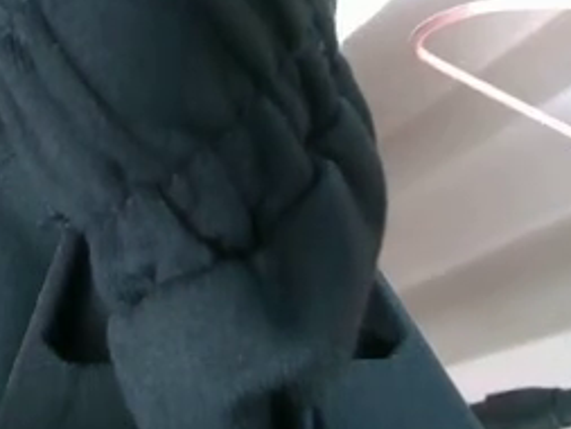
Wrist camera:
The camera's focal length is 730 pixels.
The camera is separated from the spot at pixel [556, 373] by 790 millimetres.
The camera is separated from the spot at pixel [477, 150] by 830 millimetres.
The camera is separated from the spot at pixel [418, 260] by 904 millimetres.
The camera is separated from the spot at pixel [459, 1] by 843 millimetres.
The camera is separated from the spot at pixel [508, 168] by 811 millimetres.
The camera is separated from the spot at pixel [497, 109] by 811 millimetres.
